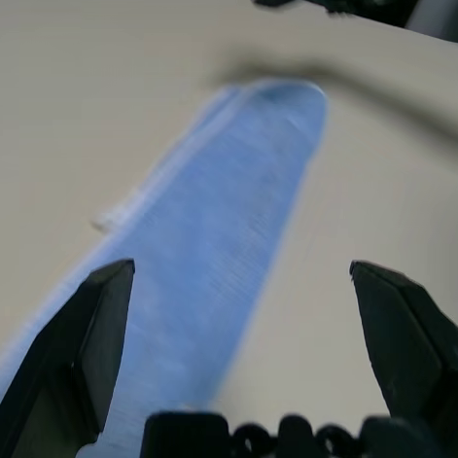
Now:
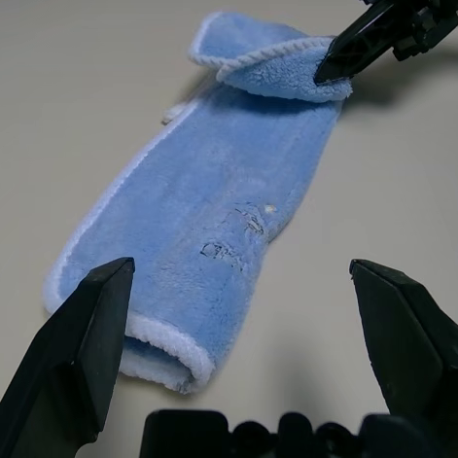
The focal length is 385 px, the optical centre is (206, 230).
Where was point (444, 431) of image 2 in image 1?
on the gripper
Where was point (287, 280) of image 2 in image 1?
[268, 339]
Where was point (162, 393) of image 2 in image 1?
hidden
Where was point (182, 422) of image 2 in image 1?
on the gripper
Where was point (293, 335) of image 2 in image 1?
[271, 386]
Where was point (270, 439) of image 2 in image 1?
on the gripper
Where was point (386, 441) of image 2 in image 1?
on the gripper
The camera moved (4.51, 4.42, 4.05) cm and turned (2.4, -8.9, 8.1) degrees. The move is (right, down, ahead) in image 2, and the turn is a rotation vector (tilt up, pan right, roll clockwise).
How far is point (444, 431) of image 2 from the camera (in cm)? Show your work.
Match in image 1: it moves with the camera, so can't triangulate
Depth by eye: about 7.5 cm
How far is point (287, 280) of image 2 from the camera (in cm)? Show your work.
Match in image 1: (268, 339)
Lens distortion: small
Corrected for the turn = (268, 339) rotated by (-2.4, 8.9, -8.1) degrees = (350, 347)
Parallax in y = 347 - 280 = 67 px
Pixels from centre = 347 - 230 = 117 px
Depth = (focal length * move down - pixels from centre * move ahead) / parallax = (385 * 4.42 - 117 * 4.05) / 67 = (1701.7 - 473.85) / 67 = 1227.85 / 67 = 18.3 cm
